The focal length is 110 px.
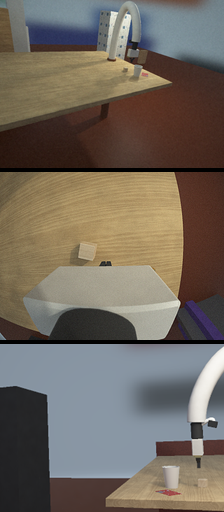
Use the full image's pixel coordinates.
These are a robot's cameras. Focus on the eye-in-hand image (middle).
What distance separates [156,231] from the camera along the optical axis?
0.214 m

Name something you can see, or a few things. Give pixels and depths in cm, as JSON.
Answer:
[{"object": "cube", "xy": [87, 250], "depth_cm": 19.8}]

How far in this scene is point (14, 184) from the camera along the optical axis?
179mm

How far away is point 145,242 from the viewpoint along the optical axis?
0.722 feet

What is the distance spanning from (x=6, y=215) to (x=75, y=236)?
249 millimetres

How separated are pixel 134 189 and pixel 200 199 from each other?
1.141 meters

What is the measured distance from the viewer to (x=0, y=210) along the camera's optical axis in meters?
0.197

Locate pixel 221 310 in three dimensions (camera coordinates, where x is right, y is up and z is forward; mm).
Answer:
(1394, -693, 776)

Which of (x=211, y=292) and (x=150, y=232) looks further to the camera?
(x=211, y=292)

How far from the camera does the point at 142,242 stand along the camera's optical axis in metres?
0.220

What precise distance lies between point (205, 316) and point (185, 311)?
0.291m

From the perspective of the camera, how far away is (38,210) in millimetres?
204

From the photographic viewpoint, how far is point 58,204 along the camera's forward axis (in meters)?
0.202

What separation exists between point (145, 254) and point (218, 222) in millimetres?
1387

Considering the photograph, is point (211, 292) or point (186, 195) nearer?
point (186, 195)

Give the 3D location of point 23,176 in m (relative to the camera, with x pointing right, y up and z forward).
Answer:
(-0.247, 0.221, 0.175)

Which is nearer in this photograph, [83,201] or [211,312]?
[83,201]

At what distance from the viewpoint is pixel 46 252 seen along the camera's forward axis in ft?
0.755
